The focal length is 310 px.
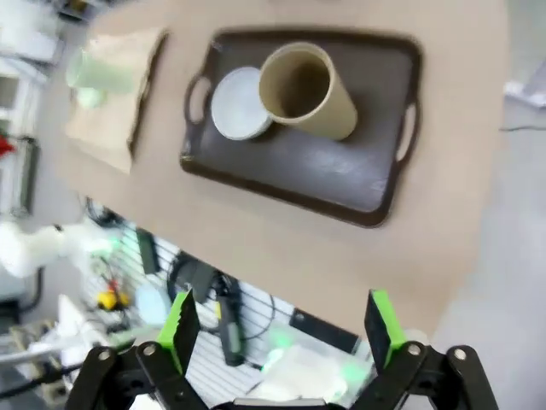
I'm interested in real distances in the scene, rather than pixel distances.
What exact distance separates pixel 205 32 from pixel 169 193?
0.349 metres

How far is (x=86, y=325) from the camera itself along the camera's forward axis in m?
0.951

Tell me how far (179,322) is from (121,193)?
0.676 m

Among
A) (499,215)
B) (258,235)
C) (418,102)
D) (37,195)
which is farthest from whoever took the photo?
(37,195)

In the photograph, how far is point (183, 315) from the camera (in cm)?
11.7

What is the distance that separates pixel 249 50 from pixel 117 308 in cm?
83.6

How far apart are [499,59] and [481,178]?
0.185 meters

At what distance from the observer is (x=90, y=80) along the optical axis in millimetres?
552

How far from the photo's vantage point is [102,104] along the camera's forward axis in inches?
28.23

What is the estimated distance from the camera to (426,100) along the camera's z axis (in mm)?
385

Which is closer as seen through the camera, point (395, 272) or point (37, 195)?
point (395, 272)

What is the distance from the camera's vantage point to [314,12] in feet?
1.491

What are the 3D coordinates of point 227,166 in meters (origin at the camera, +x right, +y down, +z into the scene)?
(-0.087, -0.081, 0.536)

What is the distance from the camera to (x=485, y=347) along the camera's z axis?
1065 millimetres

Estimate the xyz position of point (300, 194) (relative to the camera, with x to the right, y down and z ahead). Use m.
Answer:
(0.036, -0.027, 0.473)

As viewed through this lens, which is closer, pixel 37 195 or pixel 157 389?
pixel 157 389

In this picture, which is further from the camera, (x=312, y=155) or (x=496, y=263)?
(x=496, y=263)

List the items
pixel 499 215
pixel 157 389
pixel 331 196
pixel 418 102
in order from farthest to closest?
pixel 499 215 > pixel 331 196 > pixel 418 102 > pixel 157 389

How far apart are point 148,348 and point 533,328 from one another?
60.42 inches

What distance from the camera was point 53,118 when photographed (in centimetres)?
268.3

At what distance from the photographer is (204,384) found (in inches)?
30.64

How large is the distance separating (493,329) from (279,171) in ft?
4.075

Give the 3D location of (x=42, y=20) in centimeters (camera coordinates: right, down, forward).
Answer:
(-305.8, -248.7, 259.9)
